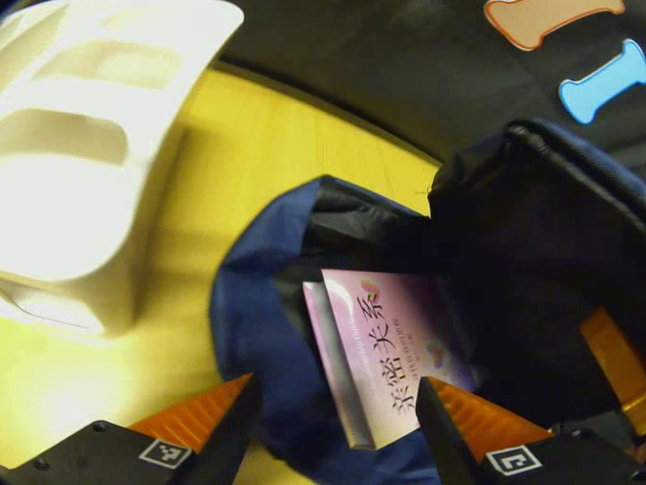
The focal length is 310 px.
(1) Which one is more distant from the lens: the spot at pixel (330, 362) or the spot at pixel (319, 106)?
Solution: the spot at pixel (319, 106)
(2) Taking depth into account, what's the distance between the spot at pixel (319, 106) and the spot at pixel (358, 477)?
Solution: approx. 23.5 inches
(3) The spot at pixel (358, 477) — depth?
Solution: approx. 7.0 inches
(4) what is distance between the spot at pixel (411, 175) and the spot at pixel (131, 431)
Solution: approx. 23.6 inches
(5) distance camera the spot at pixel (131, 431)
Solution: approx. 2.7 inches
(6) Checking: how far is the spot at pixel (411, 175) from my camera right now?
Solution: approx. 22.5 inches
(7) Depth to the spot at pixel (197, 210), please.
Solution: approx. 12.2 inches
